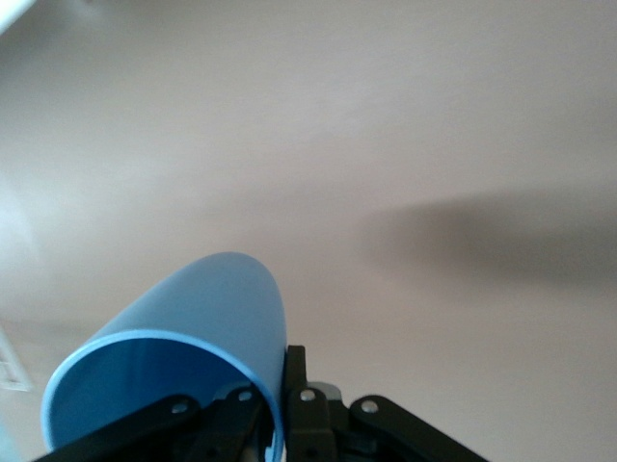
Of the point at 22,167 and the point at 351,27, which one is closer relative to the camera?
the point at 351,27

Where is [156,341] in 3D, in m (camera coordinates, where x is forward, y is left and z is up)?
(0.181, 0.075, -0.053)

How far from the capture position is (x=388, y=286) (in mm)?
356

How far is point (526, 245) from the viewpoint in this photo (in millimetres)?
286

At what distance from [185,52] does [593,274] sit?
0.415m

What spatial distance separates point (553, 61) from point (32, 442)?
1552mm

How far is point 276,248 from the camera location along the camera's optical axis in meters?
0.408

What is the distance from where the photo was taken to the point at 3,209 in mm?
710

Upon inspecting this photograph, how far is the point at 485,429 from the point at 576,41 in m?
0.334

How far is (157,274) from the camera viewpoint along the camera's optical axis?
1.748ft

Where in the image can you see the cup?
[193,346]

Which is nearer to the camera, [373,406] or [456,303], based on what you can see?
[373,406]

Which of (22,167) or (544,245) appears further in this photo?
(22,167)

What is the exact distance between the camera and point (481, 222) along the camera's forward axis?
0.297m

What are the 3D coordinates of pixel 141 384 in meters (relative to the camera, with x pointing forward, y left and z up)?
(0.165, 0.075, -0.068)

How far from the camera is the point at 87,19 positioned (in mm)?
433

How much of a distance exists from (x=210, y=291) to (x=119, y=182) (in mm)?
441

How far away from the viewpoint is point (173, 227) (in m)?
0.482
